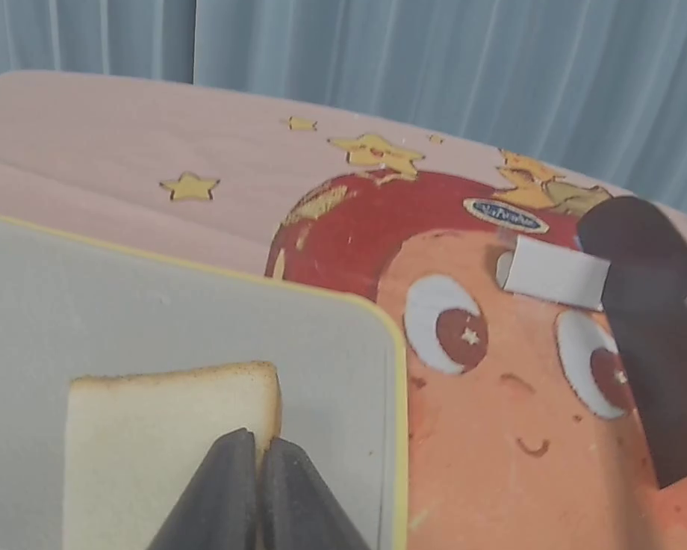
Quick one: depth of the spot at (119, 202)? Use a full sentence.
From the lens, the spot at (119, 202) is about 19.1 cm away.
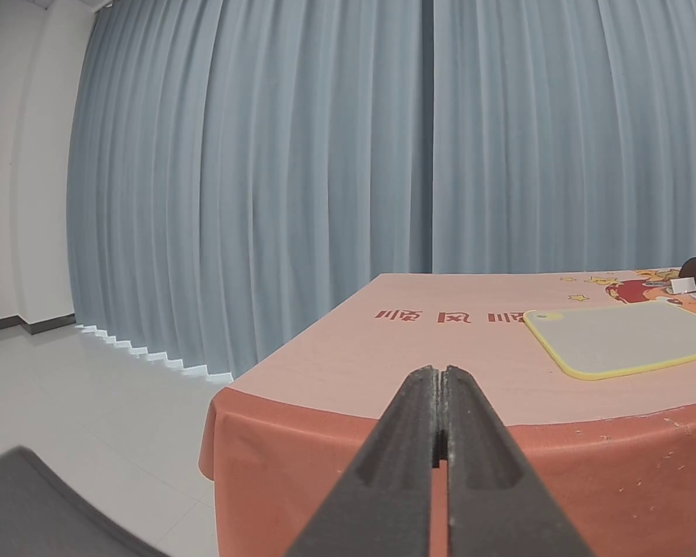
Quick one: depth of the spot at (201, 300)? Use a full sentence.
From the lens, the spot at (201, 300) is about 165.6 cm away.
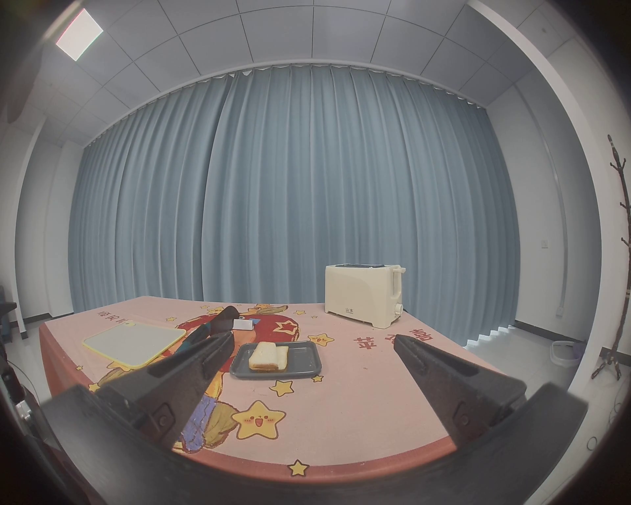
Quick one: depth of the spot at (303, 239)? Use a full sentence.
From the lens, the spot at (303, 239) is about 114.5 cm away.
